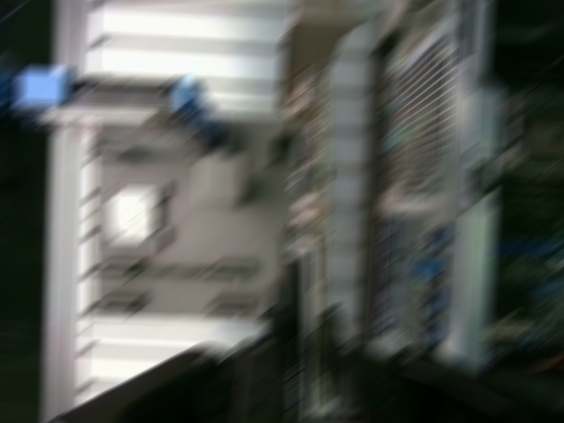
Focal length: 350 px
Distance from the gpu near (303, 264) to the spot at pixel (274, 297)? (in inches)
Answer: 8.1 inches
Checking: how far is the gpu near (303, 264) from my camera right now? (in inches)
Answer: 5.5 inches
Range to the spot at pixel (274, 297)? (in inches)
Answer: 13.2 inches
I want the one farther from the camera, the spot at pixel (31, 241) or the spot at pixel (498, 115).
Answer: The spot at pixel (31, 241)
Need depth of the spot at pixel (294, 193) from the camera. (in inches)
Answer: 14.1 inches
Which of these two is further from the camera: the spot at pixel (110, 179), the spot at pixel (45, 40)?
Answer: The spot at pixel (45, 40)
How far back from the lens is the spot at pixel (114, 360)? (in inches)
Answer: 14.4 inches
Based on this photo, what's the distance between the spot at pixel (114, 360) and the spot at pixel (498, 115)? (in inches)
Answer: 16.0 inches
